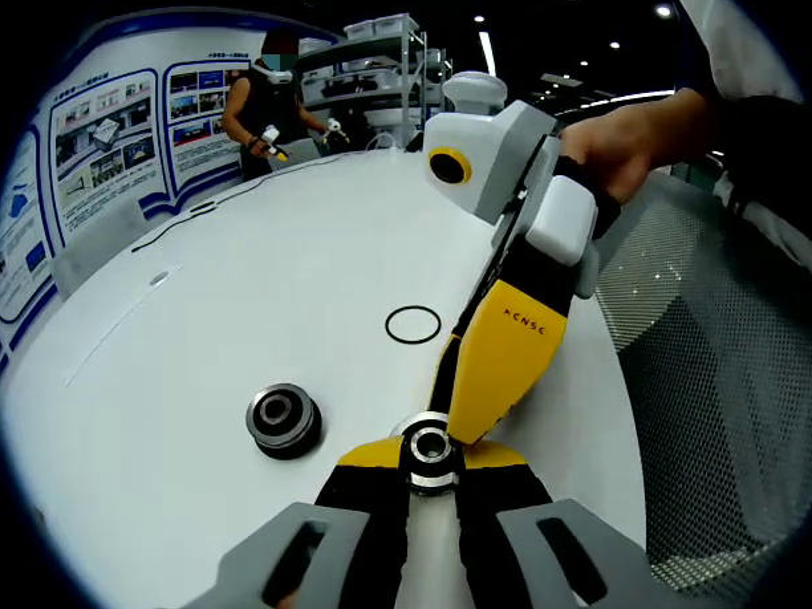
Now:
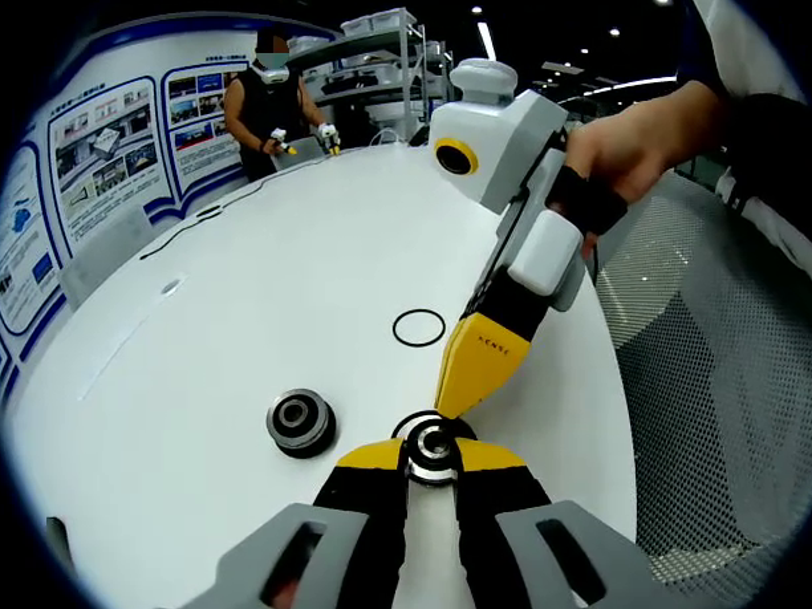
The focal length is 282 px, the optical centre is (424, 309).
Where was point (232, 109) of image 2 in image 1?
[233, 107]
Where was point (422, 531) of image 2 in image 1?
[420, 540]
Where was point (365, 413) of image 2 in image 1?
[354, 412]
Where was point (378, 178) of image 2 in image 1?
[374, 180]
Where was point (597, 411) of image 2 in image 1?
[601, 414]
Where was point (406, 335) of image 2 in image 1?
[399, 331]
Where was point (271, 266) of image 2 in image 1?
[261, 260]
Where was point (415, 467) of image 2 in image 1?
[412, 475]
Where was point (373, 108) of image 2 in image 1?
[371, 113]
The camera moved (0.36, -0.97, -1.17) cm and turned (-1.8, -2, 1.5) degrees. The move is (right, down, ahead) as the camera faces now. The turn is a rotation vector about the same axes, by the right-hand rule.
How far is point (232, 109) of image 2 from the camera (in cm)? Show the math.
In image 1: (233, 107)
Lens distortion: too large to triangulate
Depth: about 87.9 cm
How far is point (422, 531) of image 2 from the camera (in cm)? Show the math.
In image 1: (420, 540)
Lens distortion: too large to triangulate
Depth: about 11.1 cm
